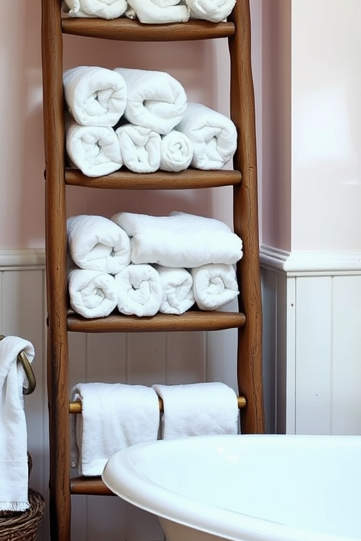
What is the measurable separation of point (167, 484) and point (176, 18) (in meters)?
1.16

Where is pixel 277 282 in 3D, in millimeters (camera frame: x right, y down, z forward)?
(270, 33, 2766)

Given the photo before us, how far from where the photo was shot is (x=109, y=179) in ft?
8.13

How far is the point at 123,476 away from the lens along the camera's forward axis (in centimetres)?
203

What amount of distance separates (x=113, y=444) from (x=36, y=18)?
1.18m

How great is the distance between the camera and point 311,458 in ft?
7.80

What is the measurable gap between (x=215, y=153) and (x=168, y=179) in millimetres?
155

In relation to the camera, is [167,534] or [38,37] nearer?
[167,534]

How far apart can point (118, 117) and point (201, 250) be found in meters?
0.39

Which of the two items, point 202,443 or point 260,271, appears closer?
point 202,443

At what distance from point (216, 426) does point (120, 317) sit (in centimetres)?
37

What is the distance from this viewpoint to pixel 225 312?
102 inches

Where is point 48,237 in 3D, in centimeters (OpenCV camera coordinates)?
(-33, -8, 250)

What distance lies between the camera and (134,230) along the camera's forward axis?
8.17ft

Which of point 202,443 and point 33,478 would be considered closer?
point 202,443

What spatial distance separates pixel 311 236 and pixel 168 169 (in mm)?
456

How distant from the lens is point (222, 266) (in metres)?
2.57

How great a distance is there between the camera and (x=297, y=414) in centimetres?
273

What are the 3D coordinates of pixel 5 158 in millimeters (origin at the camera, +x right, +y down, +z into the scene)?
(-487, -311, 2731)

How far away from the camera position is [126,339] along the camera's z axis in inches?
112

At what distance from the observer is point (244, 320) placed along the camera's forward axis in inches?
102
